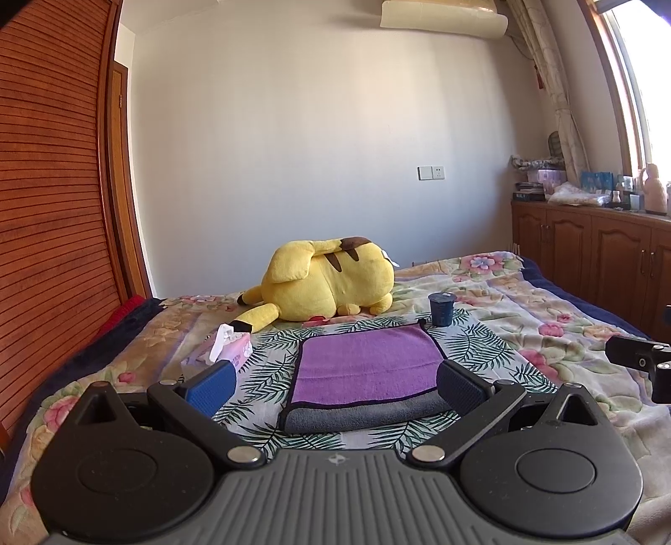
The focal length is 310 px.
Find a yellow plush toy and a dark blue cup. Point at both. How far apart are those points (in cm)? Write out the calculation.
Yellow plush toy: at (310, 278), depth ≈ 83.0 cm
Dark blue cup: at (441, 303), depth ≈ 66.7 cm
Gap across the image ≈ 30.7 cm
Depth gap = 83.0 - 66.7 = 16.3 cm
Straight-line distance = √(gap across the image² + depth gap²) = √(30.7² + 16.3²) = 34.8 cm
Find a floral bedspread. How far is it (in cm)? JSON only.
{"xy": [541, 333], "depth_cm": 60.8}
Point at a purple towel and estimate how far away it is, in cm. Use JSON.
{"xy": [362, 379], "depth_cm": 51.5}
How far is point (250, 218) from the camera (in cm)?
177.2
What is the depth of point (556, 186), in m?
1.416
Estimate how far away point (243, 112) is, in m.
1.580
